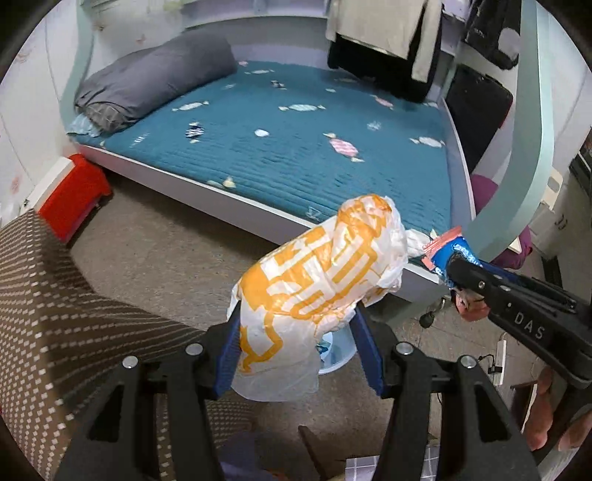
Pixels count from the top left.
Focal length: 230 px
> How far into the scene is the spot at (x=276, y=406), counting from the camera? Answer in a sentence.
By my estimate, the spot at (x=276, y=406) is 619 mm from the camera.
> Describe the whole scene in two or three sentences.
A bed with a teal, fish-patterned cover and a grey pillow stands in a room with a grey floor, with clothes hanging above it. In front of the bed is a crumpled white plastic bag with orange printing, between the dark blue-tipped jaws of a gripper. Another black gripper arm reaches in from the right, near a small blue and red wrapper.
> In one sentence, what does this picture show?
A gripper's jaws are around a crumpled white and orange bag in front of a bed, while a second black gripper arm reaches in from the right.
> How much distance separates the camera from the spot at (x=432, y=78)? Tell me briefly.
The spot at (x=432, y=78) is at a depth of 747 mm.
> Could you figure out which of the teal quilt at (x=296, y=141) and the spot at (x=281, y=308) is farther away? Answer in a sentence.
As for the teal quilt at (x=296, y=141) and the spot at (x=281, y=308), the farther away is the teal quilt at (x=296, y=141).
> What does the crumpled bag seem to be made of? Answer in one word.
Plastic
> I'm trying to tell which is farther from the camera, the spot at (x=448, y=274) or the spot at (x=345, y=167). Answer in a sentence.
Of the spot at (x=448, y=274) and the spot at (x=345, y=167), the more distant from the viewpoint is the spot at (x=345, y=167).
